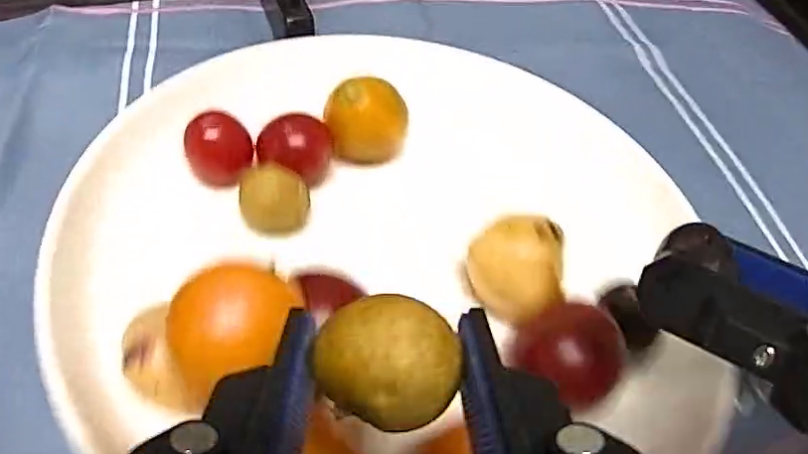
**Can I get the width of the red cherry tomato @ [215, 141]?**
Roughly 28mm.

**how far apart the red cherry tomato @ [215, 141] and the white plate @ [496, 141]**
It's about 131mm.

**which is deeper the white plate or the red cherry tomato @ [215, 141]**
The white plate is deeper.

